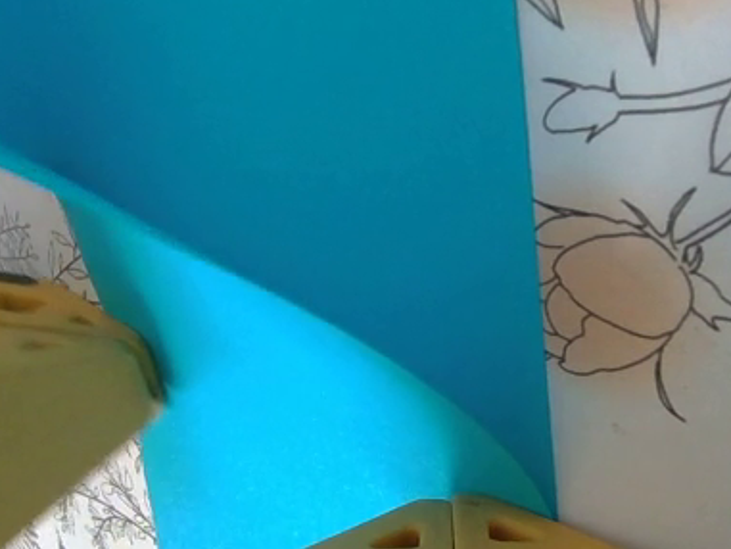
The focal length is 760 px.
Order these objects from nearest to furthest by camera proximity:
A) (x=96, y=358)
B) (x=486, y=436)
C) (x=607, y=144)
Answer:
(x=607, y=144), (x=486, y=436), (x=96, y=358)

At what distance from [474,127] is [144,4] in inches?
1.93

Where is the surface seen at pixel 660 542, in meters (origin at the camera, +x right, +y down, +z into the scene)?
(0.029, 0.027, 0.072)

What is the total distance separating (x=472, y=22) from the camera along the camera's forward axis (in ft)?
0.22

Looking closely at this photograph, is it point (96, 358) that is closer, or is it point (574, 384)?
point (574, 384)

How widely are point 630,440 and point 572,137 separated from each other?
0.098ft

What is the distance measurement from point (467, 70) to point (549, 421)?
37 mm

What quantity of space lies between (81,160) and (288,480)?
5.6 cm

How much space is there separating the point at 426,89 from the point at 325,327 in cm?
3.7

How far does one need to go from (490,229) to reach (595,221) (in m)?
0.01

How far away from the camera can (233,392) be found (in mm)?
121

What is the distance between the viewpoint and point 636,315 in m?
0.07

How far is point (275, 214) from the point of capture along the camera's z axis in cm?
9.2

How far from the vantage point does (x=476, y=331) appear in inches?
3.09

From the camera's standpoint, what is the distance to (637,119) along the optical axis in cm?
6.0

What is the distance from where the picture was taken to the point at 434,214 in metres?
0.08

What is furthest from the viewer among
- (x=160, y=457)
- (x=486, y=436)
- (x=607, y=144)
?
(x=160, y=457)

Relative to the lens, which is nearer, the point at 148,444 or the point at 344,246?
the point at 344,246

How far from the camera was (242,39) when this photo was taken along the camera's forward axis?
3.38 inches

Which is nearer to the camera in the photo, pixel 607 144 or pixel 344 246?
pixel 607 144

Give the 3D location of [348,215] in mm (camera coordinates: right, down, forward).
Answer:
(-2, -6, 84)

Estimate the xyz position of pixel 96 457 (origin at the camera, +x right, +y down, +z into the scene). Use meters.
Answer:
(-0.043, 0.029, 0.127)

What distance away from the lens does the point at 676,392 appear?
0.215 ft
